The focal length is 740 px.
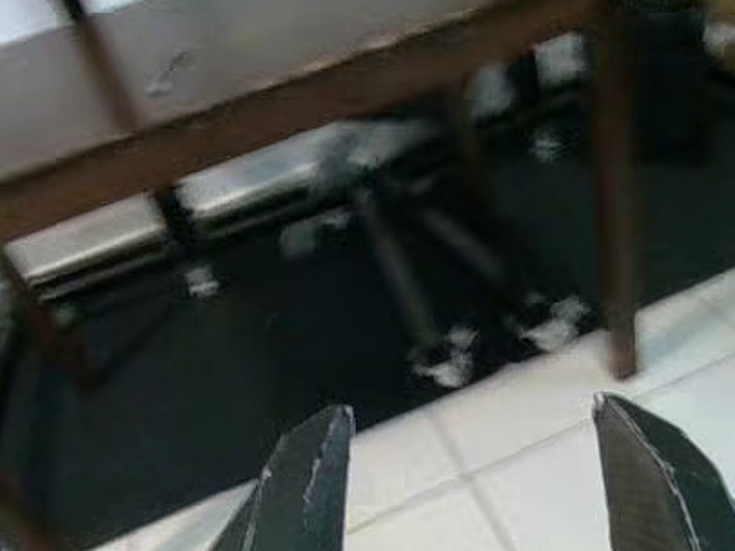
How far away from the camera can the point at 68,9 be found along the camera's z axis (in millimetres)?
1356

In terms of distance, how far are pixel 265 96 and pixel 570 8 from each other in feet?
1.188

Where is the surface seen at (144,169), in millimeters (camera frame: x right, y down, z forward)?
(-227, -107, 778)

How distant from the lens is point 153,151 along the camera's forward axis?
2.533 ft

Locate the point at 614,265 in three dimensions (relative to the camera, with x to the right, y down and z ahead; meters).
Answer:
(0.351, -0.013, 1.035)

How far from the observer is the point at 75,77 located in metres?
0.962

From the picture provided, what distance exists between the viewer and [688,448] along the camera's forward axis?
0.323 ft

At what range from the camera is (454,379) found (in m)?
1.211

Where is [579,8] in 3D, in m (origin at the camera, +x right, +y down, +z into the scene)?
(0.242, -0.304, 0.850)

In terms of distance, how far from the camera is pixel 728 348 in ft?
3.752

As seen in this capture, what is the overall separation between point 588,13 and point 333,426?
860mm

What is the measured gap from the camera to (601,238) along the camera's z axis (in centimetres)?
103.2

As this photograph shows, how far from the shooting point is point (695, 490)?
0.254 ft

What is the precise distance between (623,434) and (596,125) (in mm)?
905

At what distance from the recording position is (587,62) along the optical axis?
0.911 metres
